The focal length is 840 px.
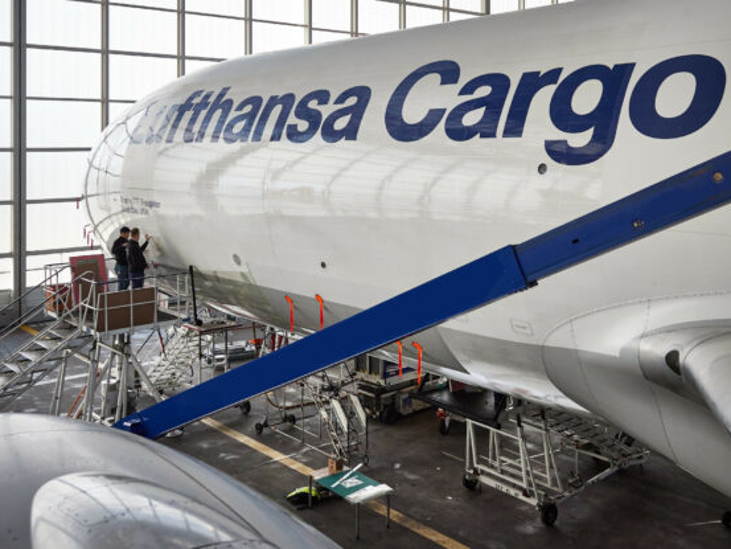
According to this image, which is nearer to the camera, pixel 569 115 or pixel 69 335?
pixel 569 115

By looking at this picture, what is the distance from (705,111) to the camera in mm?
7455

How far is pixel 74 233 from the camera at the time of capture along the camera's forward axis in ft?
109

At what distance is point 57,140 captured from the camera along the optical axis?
3220cm

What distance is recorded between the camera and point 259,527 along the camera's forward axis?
4899mm

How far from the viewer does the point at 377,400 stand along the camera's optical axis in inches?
806

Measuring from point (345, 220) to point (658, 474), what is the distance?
33.3ft

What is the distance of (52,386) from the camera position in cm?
2429

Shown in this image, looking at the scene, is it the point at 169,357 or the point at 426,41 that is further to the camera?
the point at 169,357

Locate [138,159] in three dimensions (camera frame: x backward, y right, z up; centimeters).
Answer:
(-1649, -447, 226)

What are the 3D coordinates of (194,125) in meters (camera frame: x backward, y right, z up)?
(-14.86, -3.02, 2.65)

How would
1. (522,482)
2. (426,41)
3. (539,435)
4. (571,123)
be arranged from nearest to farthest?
1. (571,123)
2. (426,41)
3. (522,482)
4. (539,435)

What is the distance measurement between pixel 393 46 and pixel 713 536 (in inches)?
389

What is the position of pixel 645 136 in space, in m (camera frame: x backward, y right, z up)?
(-7.78, 2.60, 1.28)

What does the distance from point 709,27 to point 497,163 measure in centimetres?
243

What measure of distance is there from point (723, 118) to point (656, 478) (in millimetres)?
11478

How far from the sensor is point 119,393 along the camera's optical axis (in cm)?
1794

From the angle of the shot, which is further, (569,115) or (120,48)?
(120,48)

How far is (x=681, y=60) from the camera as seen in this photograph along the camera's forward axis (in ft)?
25.5

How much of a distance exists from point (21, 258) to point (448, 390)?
1959cm

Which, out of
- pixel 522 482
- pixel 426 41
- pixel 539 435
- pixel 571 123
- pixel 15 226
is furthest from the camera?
pixel 15 226

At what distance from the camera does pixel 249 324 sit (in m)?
29.9

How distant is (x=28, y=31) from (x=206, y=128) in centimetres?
2021
